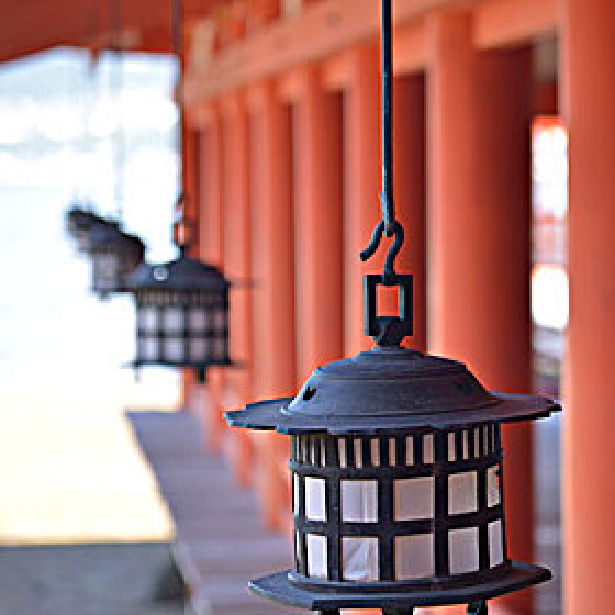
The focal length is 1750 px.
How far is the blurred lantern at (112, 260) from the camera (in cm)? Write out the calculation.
Edges: (106, 223), (106, 297)
Real size ~ 32.5 cm
Size in pixels = 297 - 223 = 74 px
Distance from the camera = focal length * real size / size in pixels = 1750 * 32.5 / 74 = 768.6 cm
